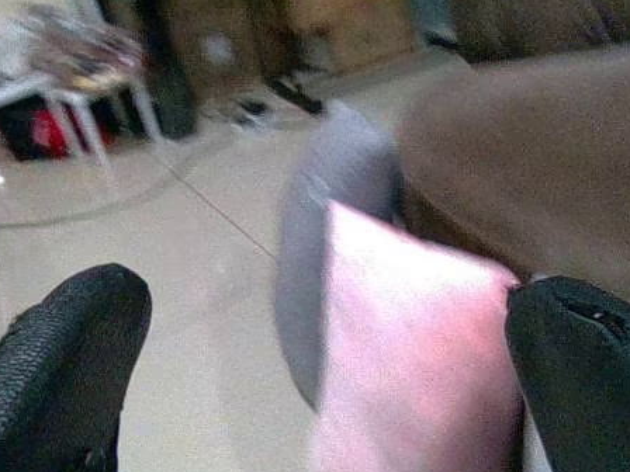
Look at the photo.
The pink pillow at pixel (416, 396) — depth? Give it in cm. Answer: 48.7 centimeters
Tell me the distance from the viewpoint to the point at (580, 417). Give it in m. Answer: 0.081 meters
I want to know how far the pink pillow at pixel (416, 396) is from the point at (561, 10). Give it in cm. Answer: 54.8 centimeters
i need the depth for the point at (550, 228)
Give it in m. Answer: 0.472 meters
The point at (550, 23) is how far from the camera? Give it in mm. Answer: 757 millimeters
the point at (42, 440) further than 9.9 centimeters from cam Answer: no
